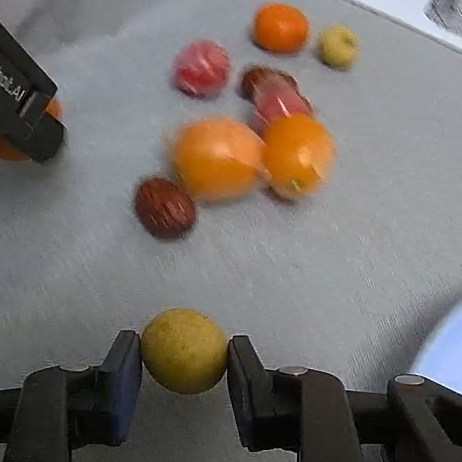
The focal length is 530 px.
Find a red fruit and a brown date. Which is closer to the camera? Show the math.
Red fruit: at (202, 68), depth ≈ 28.3 cm
Brown date: at (164, 207), depth ≈ 22.2 cm
Compare the depths: 22.2 < 28.3
Closer to the camera: brown date
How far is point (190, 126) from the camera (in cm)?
23.4
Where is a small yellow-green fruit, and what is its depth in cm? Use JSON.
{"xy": [183, 350], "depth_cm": 13.4}
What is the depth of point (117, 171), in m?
0.257
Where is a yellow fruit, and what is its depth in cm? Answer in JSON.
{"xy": [338, 46], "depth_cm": 31.3}
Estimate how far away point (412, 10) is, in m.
0.388
